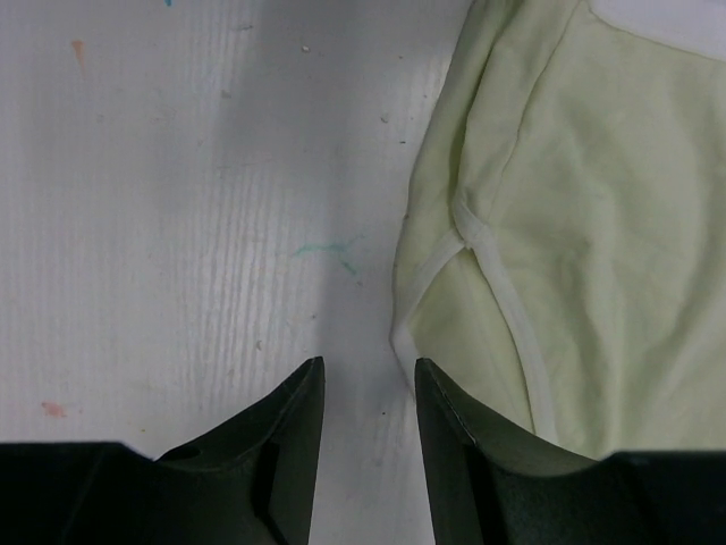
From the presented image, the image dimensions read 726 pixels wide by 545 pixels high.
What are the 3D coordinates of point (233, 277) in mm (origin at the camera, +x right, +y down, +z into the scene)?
(-52, -1, 165)

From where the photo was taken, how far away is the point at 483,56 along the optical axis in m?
0.16

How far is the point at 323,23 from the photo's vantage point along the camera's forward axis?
0.15 metres

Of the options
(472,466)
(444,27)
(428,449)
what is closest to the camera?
(472,466)

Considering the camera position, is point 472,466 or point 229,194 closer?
point 472,466

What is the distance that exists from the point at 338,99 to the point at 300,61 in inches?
0.73

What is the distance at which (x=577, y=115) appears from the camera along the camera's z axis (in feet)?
0.53

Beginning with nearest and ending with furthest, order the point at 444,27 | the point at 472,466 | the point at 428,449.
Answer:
1. the point at 472,466
2. the point at 428,449
3. the point at 444,27

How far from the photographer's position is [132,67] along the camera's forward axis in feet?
0.50

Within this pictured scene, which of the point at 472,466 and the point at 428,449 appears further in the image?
the point at 428,449

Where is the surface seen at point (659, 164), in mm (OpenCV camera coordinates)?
(109, -44, 167)

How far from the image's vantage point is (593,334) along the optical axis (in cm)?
17.4

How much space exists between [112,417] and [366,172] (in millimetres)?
135

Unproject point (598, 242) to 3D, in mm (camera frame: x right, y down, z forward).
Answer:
(86, -14, 169)

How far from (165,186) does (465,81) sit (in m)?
0.11

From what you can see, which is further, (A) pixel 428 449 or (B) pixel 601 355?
(B) pixel 601 355

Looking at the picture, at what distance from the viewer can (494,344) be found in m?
0.17

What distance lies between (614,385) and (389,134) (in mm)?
132

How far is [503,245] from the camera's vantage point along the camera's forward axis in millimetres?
168

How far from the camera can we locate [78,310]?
16.5 cm

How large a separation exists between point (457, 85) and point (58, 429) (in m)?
0.20

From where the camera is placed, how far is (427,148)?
0.16m

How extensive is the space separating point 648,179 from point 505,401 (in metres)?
0.10
